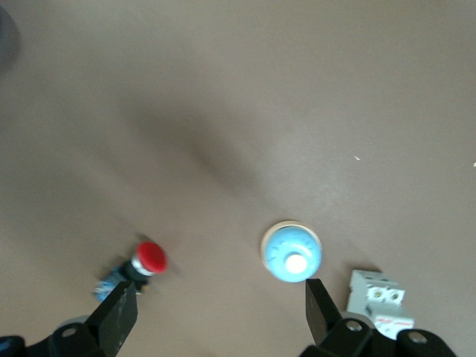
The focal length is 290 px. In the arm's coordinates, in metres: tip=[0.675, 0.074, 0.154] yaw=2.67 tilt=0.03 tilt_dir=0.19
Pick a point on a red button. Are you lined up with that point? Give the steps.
Red button: at (143, 259)
Where the gripper would land: (232, 214)
Error right in the picture ≈ -0.091 m
Error up in the picture ≈ -0.039 m
Picture right, in the arm's axes = (cos(yaw), sin(yaw)) = (cos(2.67), sin(2.67)) = (-0.891, 0.454)
Picture up, in the arm's axes = (-sin(yaw), cos(yaw)) = (-0.454, -0.891)
Move = error right × picture right + error up × picture up = -0.091 × (-0.891, 0.454) + (-0.039) × (-0.454, -0.891) = (0.099, -0.007) m
New position = tip + move = (0.675, 0.074) + (0.099, -0.007) = (0.774, 0.067) m
Length of the move = √(0.099² + (-0.007)²) = 0.099 m
Lined up (within 0.02 m)? 0.099 ≥ 0.02, so no
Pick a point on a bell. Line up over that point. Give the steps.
Bell: at (291, 253)
Where the gripper would land: (232, 214)
Error right in the picture ≈ 0.059 m
Error up in the picture ≈ -0.029 m
Picture right, in the arm's axes = (cos(yaw), sin(yaw)) = (cos(2.67), sin(2.67)) = (-0.891, 0.454)
Picture up, in the arm's axes = (-sin(yaw), cos(yaw)) = (-0.454, -0.891)
Move = error right × picture right + error up × picture up = 0.059 × (-0.891, 0.454) + (-0.029) × (-0.454, -0.891) = (-0.039, 0.053) m
New position = tip + move = (0.675, 0.074) + (-0.039, 0.053) = (0.636, 0.127) m
Length of the move = √((-0.039)² + 0.053²) = 0.066 m
Lined up before the move (within 0.02 m)? 0.066 ≥ 0.02, so no
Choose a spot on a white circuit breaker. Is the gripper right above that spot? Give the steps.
White circuit breaker: at (379, 299)
Where the gripper would land: (232, 214)
Error right in the picture ≈ 0.144 m
Error up in the picture ≈ -0.075 m
Picture right, in the arm's axes = (cos(yaw), sin(yaw)) = (cos(2.67), sin(2.67)) = (-0.891, 0.454)
Picture up, in the arm's axes = (-sin(yaw), cos(yaw)) = (-0.454, -0.891)
Move = error right × picture right + error up × picture up = 0.144 × (-0.891, 0.454) + (-0.075) × (-0.454, -0.891) = (-0.094, 0.132) m
New position = tip + move = (0.675, 0.074) + (-0.094, 0.132) = (0.581, 0.206) m
Length of the move = √((-0.094)² + 0.132²) = 0.162 m
Lined up (within 0.02 m)? 0.162 ≥ 0.02, so no
